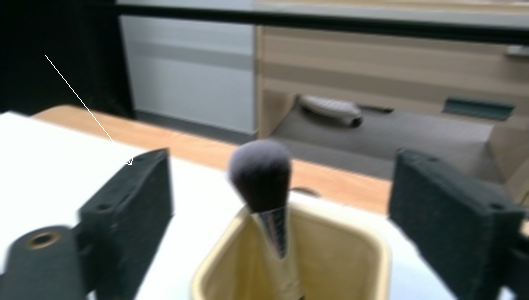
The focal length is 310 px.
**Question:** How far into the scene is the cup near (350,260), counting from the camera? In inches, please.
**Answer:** ~7.0 inches

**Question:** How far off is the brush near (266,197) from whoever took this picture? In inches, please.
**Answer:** ~6.4 inches

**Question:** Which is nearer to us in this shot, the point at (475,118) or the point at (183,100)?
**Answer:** the point at (475,118)

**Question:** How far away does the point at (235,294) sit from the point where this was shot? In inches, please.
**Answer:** ~7.3 inches

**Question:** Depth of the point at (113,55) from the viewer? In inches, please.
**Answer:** ~58.9 inches

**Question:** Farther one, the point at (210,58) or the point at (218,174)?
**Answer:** the point at (210,58)

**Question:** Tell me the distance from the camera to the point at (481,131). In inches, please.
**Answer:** ~72.5 inches

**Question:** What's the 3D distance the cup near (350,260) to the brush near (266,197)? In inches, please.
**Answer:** ~2.5 inches

